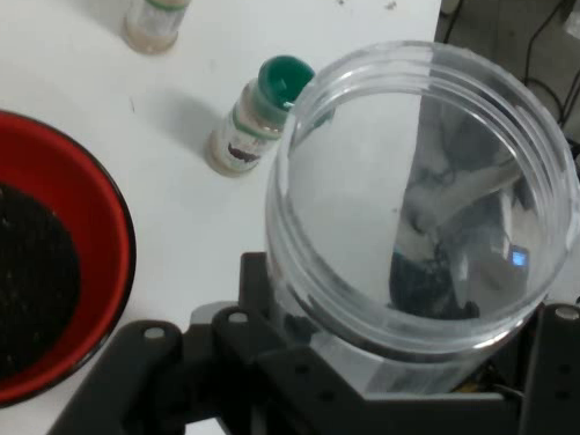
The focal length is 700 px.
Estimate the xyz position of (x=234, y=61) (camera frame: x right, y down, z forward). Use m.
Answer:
(-0.041, -0.114, 0.508)

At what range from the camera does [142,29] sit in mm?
458

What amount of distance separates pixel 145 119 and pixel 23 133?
0.11 m

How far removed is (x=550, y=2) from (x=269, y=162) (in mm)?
1211

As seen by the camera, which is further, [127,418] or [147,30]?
[147,30]

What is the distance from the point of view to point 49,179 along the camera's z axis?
1.287ft

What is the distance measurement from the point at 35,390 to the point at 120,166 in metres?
0.17

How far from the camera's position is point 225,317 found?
14.5 cm

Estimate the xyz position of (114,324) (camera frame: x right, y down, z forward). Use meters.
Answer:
(-0.090, 0.055, 0.355)

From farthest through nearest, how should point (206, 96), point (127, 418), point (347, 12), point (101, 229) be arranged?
point (347, 12), point (206, 96), point (101, 229), point (127, 418)

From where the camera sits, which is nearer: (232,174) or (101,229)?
(101,229)

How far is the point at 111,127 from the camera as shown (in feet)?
1.49

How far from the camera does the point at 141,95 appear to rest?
18.51 inches

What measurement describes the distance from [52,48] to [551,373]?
414mm

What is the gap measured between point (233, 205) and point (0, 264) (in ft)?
0.52

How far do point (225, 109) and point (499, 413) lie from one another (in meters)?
0.40

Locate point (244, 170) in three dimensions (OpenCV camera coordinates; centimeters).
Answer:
(-3.0, -3.2, 46.8)

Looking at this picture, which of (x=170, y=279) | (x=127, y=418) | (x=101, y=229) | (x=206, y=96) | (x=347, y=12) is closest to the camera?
(x=127, y=418)

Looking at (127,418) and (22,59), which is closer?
(127,418)

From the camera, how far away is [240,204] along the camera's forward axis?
0.47 meters

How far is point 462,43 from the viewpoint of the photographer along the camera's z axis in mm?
1361

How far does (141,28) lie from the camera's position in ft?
1.50

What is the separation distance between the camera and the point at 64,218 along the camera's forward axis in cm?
40.1
